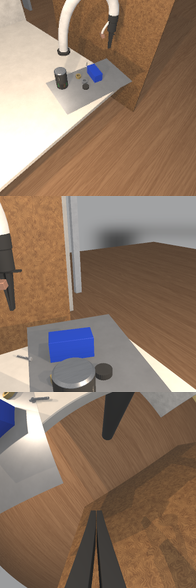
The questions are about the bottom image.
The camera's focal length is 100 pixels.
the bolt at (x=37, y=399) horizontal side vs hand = Left
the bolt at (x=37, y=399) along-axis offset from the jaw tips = 5 centimetres
